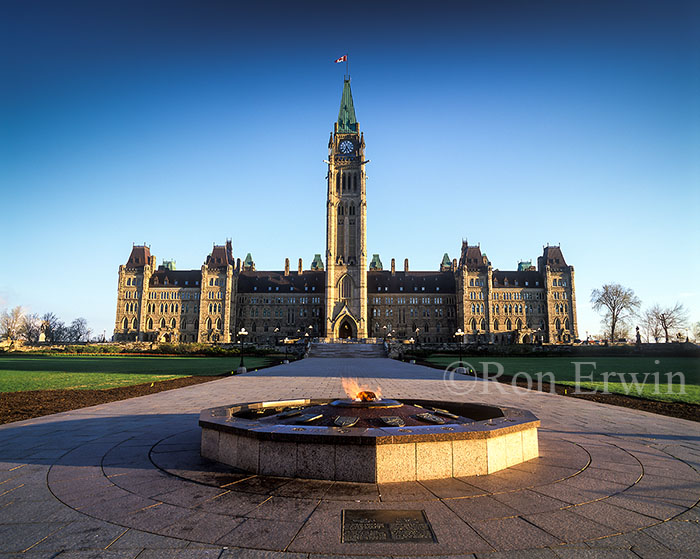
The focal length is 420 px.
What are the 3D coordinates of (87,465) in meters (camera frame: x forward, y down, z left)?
(6.21, 2.76, 3.89)

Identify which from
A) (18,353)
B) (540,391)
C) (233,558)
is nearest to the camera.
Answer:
(233,558)

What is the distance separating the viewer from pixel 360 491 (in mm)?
5191

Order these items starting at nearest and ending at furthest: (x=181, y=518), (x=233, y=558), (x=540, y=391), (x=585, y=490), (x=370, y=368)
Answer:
1. (x=233, y=558)
2. (x=181, y=518)
3. (x=585, y=490)
4. (x=540, y=391)
5. (x=370, y=368)

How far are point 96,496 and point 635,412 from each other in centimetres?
1274

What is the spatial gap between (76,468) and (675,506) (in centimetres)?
773

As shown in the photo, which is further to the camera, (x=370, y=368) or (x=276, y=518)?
(x=370, y=368)

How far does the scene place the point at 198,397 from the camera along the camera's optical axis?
14.5m

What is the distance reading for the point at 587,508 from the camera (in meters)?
4.66

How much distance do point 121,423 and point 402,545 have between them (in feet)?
26.8

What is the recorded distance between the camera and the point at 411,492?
5.17m

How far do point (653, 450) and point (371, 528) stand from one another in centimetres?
592

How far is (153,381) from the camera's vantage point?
2014 cm

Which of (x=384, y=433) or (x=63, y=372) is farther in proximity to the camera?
(x=63, y=372)

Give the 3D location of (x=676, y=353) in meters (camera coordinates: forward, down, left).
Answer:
(55.19, 9.74, -42.97)

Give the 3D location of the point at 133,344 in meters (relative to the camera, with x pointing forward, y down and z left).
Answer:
(71.94, 11.15, 37.14)

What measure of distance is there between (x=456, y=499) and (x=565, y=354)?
6214 centimetres

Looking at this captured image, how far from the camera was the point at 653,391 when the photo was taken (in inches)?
645

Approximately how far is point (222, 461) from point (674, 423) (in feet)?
33.6

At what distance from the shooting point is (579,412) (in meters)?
11.5

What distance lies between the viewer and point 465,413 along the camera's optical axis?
357 inches

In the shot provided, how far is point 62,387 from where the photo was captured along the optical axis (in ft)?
56.8

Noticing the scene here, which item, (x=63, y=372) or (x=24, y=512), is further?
(x=63, y=372)
